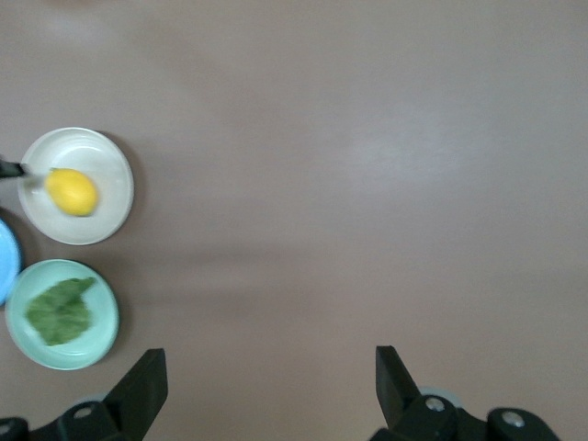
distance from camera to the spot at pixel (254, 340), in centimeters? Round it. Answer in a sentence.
From where the picture was taken, the spot at pixel (254, 340) is about 62 centimeters away.
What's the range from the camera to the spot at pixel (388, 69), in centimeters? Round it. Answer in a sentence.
Measured from the camera, the spot at pixel (388, 69) is 56 centimeters away.
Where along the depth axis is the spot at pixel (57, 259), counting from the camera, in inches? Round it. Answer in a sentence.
The spot at pixel (57, 259) lies at roughly 24 inches from the camera.
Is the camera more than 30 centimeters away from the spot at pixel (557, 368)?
Yes
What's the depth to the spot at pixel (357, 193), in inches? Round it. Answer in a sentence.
The distance between the lens and the spot at pixel (357, 193) is 23 inches.
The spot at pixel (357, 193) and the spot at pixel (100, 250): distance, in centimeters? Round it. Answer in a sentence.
A string stretched from the spot at pixel (357, 193) to the spot at pixel (100, 250) would measure 46 centimeters.
